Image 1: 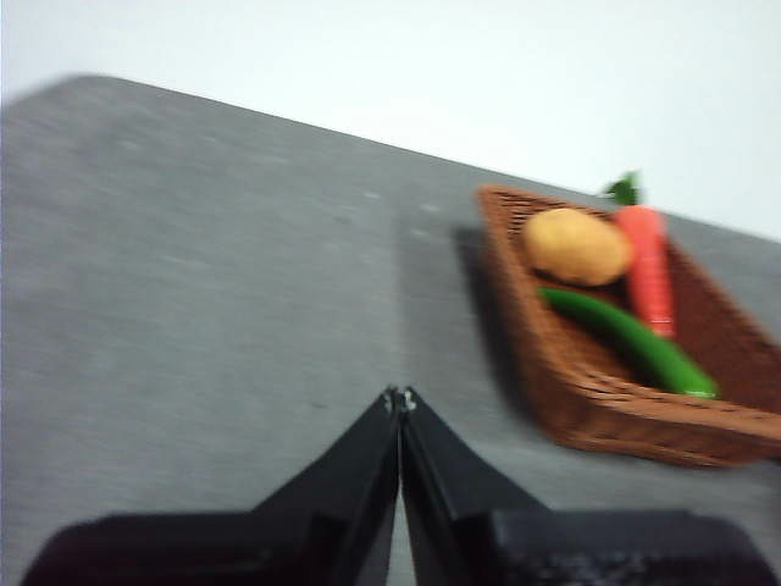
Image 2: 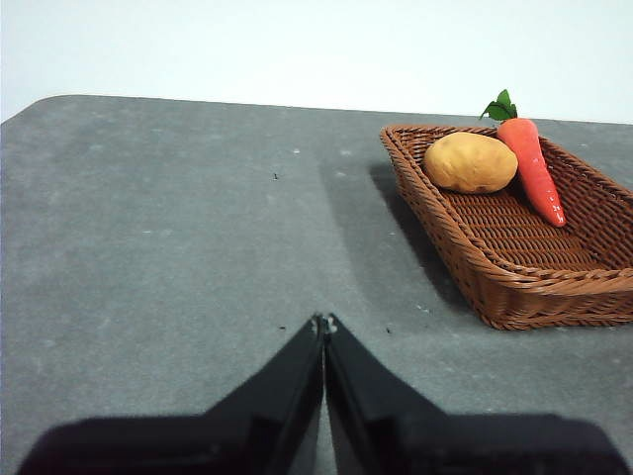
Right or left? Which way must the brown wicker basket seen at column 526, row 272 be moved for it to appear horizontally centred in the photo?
left
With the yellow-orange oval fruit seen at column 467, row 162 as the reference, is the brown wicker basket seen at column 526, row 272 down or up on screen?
down
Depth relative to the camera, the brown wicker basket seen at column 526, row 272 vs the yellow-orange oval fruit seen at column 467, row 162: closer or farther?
closer
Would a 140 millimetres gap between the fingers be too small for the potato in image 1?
no
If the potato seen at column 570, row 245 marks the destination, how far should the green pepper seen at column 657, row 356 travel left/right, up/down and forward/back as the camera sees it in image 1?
30 millimetres to the left / 83 millimetres up / 90 millimetres forward
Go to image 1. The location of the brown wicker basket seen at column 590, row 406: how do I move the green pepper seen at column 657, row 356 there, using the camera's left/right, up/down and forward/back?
75 millimetres to the left / 15 millimetres down / 89 millimetres back
